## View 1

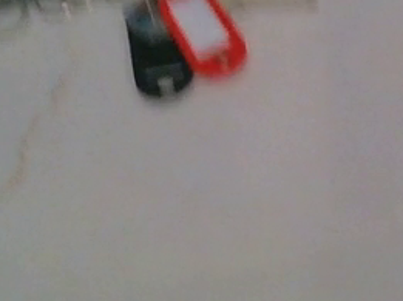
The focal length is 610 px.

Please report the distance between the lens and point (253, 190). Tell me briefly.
Approximately 7.6 inches.
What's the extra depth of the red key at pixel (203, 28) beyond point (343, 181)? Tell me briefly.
Something like 1.5 inches.
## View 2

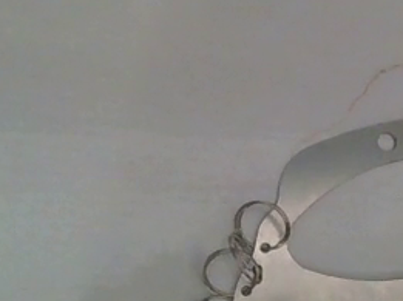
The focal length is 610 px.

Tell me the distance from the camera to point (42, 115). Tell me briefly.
10.6 inches or so.
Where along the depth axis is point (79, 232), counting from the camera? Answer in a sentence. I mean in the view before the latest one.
I'd say 7.8 inches.
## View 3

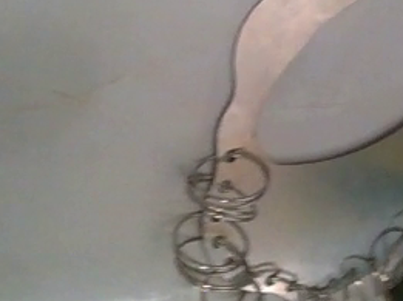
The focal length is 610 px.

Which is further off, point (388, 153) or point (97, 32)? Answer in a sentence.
Point (388, 153) is deeper.
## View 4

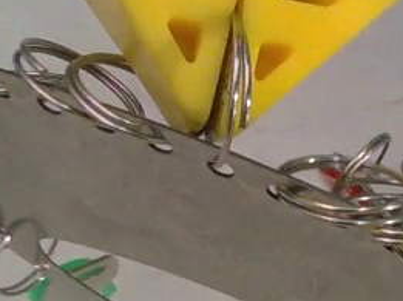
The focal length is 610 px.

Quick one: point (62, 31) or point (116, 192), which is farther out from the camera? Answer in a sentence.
Point (62, 31) is more distant.
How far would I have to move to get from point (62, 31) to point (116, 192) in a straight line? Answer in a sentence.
The distance is about 12.0 inches.
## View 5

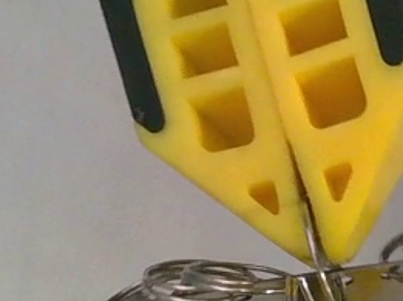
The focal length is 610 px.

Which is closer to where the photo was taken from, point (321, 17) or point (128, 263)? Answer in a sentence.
Point (321, 17) is closer to the camera.
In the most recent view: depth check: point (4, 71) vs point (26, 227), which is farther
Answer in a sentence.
Point (4, 71) is the more distant one.
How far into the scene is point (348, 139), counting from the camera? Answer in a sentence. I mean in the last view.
Its depth is about 3.9 inches.
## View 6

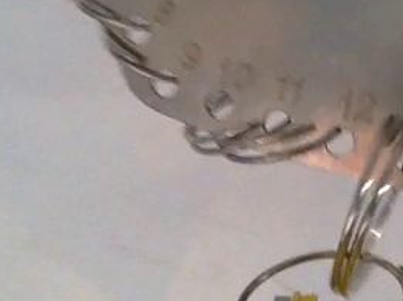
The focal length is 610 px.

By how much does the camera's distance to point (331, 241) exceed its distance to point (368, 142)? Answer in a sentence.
The gap is 2.0 inches.
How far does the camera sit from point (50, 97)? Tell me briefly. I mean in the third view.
6.3 inches from the camera.
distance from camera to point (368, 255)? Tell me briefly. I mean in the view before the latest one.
Close to 11.3 inches.
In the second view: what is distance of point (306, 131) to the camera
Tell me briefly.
Around 10.8 inches.
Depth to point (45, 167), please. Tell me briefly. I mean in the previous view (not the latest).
Maybe 16.2 inches.
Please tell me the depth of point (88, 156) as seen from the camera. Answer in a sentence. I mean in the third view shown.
Point (88, 156) sits about 6.7 inches away.
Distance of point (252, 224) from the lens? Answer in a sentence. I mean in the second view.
It's 10.4 inches away.
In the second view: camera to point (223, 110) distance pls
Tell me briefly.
Roughly 10.8 inches.
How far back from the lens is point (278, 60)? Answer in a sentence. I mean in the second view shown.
I'd say 11.0 inches.
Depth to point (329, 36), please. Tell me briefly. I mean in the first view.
Approximately 8.6 inches.
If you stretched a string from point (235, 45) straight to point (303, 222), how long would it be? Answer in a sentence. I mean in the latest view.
They're about 3.1 inches apart.
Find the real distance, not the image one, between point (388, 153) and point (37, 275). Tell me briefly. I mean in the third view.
Close to 4.9 inches.
